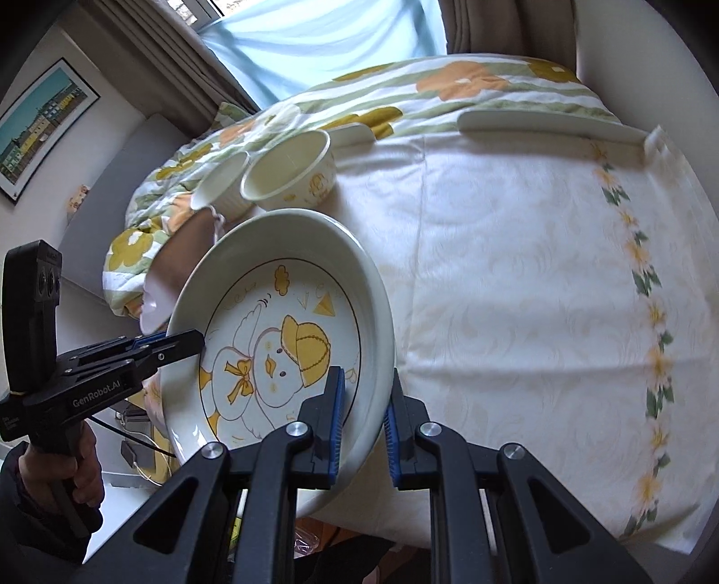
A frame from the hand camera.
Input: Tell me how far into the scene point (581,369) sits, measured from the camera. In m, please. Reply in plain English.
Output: Around 0.136m.
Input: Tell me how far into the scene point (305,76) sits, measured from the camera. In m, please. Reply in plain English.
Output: Around 1.012m.
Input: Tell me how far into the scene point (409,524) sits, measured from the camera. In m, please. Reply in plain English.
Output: Around 0.135m.
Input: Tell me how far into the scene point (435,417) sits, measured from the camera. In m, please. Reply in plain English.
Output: Around 0.161m.
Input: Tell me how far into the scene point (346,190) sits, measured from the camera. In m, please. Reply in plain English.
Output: Around 0.277m.
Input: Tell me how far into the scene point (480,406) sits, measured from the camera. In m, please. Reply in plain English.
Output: Around 0.154m.
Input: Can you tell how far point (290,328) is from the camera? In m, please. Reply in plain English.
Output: It's roughly 0.152m from the lens.
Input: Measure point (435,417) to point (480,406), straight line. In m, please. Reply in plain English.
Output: My estimate is 0.029m.
